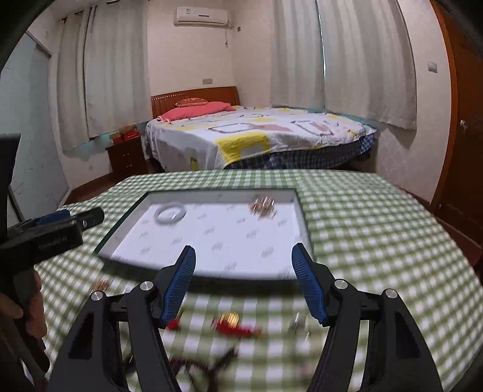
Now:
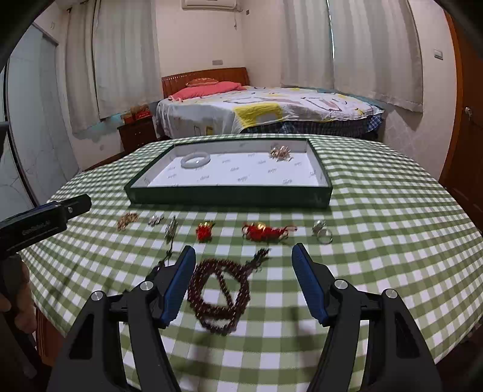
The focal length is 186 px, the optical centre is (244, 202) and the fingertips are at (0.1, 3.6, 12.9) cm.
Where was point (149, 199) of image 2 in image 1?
[120, 264]
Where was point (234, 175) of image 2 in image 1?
[208, 241]
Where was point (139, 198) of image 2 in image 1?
[110, 264]
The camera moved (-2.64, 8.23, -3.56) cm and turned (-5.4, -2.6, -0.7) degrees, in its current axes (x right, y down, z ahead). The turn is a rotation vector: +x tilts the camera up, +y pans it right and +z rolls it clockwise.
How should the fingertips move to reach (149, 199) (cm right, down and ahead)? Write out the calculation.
Match in image 1: (120, 264)
Lens distortion: too large to triangulate
Depth by eye ~ 27.7 cm
Right of the camera ~ -15.6 cm
Down from the camera ~ -0.4 cm
Offset = (right, down, depth) - fingertips = (-15.6, -0.4, 27.7) - (0.1, 3.6, 12.9) = (-15.7, -4.0, 14.8) cm
Is that point where the fingertips would close? no
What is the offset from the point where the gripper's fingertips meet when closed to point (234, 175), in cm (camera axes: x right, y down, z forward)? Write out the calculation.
Match in image 1: (208, 241)
Lens distortion: small
With the camera's turn undone = (208, 241) rotated by (5.4, 2.6, 0.7) degrees = (217, 222)
Disparity in y = 222 - 175 = 47 px
Pixels from centre = 222 - 202 = 20 px
Depth = (focal length * move down - pixels from centre * move ahead) / disparity = (186 * 8.23 - 20 * (-3.56)) / 47 = (1530.78 - (-71.2)) / 47 = 1601.98 / 47 = 34.1 cm
Right of the camera ~ -1.9 cm
Down from the camera ~ -4.8 cm
Offset = (right, down, depth) - fingertips = (-1.9, -4.8, 34.1) - (0.1, 3.6, 12.9) = (-2.0, -8.4, 21.2) cm
Is that point where the fingertips would close? no
